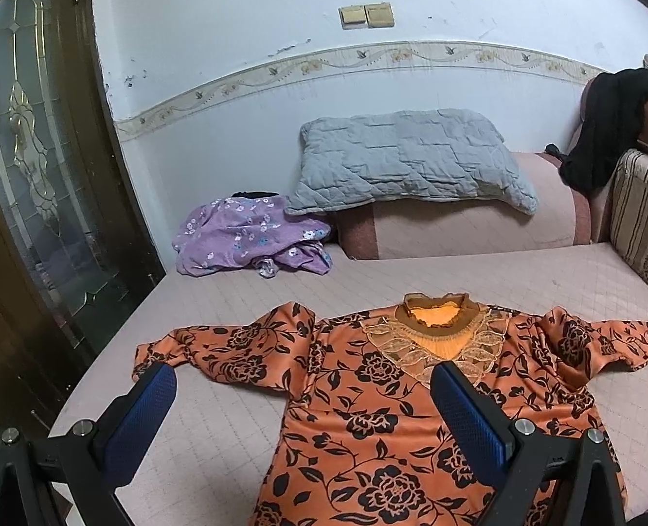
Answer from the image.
Report the point-to-point distance between pixel [510, 341] and the pink quilted bed near [214, 429]. Report lengths in cm.

I'd say 48.2 centimeters.

Please tell me the depth of pixel [212, 430] as seen from the camera. Report lengths in cm.

35.9 centimeters or so.

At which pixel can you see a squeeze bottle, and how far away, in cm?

I don't see any squeeze bottle in this image.

